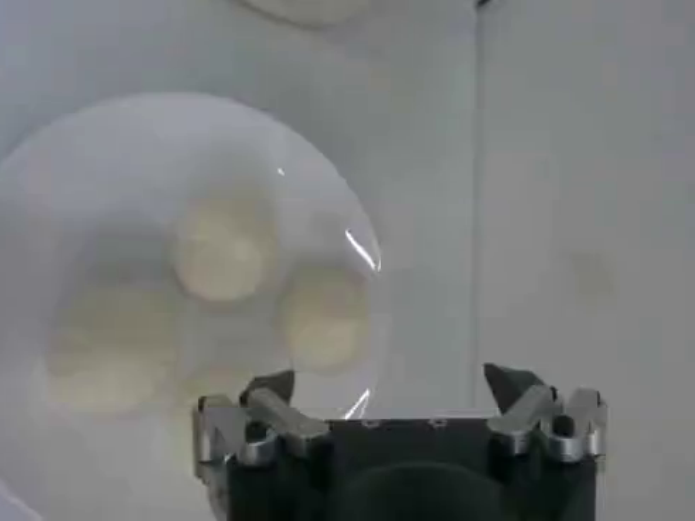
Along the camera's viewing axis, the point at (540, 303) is 48.0 centimeters out.
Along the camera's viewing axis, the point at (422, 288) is 51.4 centimeters out.
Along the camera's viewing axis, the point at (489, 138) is 55.4 centimeters out.
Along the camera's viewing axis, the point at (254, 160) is 39.7 centimeters out.
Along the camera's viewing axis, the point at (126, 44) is 35.2 centimeters out.
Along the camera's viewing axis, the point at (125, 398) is 31.7 centimeters out.
